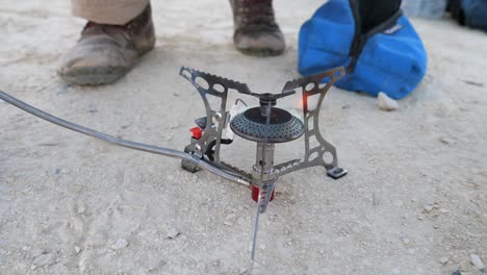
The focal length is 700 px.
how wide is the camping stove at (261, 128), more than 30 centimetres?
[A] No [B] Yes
A
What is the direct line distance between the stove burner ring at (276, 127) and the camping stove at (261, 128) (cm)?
1.2 centimetres.
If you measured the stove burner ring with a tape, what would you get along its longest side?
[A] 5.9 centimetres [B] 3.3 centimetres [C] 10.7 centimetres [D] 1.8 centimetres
A
